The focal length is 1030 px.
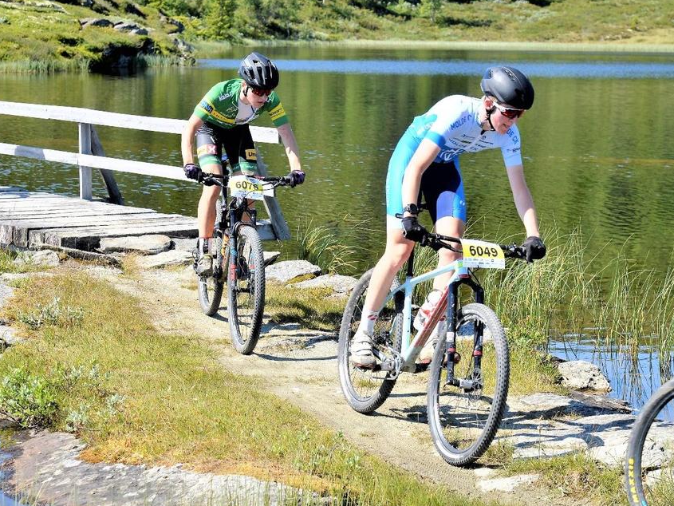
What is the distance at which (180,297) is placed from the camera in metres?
10.2

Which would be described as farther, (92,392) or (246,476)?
(92,392)

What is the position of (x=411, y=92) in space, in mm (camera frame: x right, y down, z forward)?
(3628, -7822, 50254)

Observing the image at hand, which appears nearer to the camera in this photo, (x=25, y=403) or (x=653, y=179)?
(x=25, y=403)

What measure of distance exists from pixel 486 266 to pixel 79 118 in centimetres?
944

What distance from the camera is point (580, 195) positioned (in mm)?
22072

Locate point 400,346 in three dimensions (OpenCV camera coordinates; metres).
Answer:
(0.42, 0.61, 6.69)

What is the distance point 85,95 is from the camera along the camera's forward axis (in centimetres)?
4650

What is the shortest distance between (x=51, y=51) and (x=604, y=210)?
56.0 m

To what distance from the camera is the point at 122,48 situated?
77.3 m

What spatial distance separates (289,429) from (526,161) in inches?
882

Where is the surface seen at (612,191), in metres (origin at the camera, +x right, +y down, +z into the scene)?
(6.15, -1.38, 22.82)

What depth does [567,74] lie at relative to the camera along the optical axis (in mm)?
68886

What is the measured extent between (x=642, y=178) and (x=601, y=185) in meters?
1.71

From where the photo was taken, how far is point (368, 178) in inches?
955

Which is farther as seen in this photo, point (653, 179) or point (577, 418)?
point (653, 179)

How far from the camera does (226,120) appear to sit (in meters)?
8.81

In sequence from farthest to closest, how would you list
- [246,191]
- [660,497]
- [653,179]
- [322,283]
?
1. [653,179]
2. [322,283]
3. [246,191]
4. [660,497]

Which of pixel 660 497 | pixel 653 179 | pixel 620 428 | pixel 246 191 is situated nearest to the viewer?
pixel 660 497

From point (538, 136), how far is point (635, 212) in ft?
43.9

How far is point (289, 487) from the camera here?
5.37 metres

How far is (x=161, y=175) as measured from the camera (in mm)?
12972

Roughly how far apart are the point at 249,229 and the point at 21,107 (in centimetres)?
760
